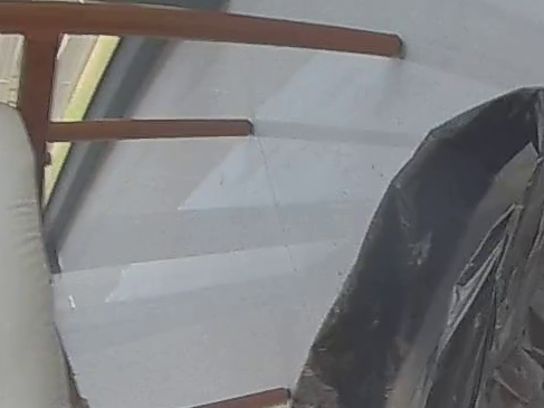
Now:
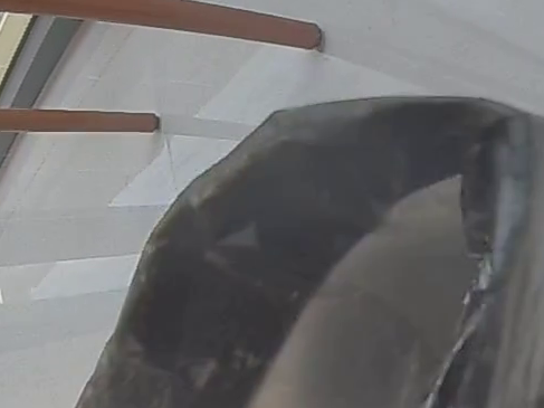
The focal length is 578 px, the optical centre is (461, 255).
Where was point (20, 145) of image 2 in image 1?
[110, 153]
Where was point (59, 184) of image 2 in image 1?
[152, 187]
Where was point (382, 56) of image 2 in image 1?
[457, 60]
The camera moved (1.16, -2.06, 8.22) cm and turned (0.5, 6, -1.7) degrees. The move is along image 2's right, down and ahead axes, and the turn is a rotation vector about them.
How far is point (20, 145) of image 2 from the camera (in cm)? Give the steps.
Same point in image 1: (110, 153)
Lens distortion: too large to triangulate
Depth ~ 113.9 cm
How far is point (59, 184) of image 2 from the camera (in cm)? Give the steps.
Same point in image 1: (152, 187)
Lens distortion: too large to triangulate
Depth ~ 98.8 cm
